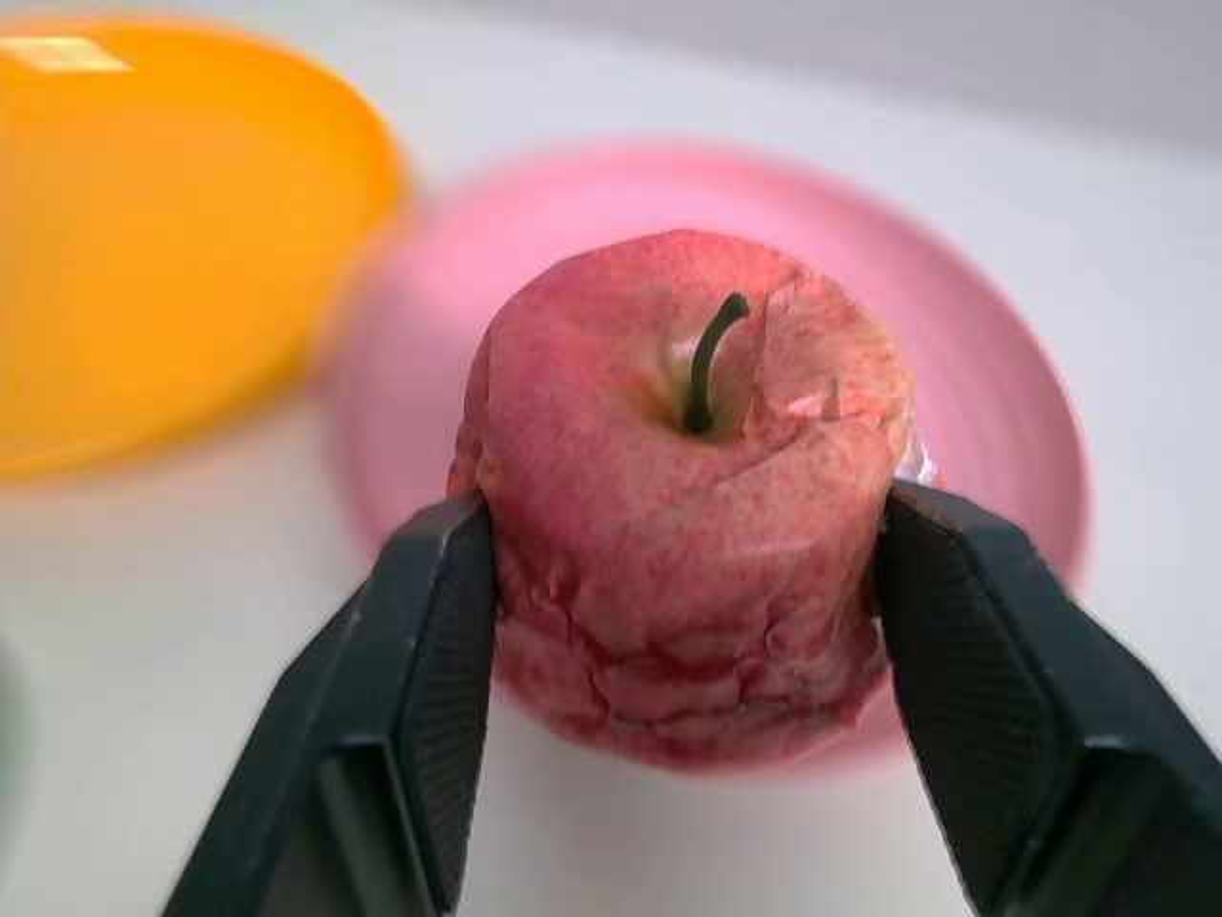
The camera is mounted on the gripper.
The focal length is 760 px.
Seen from the camera, the pink apple lies at a depth of 7.9 cm.
For the pink apple, the width is 5.5 cm.
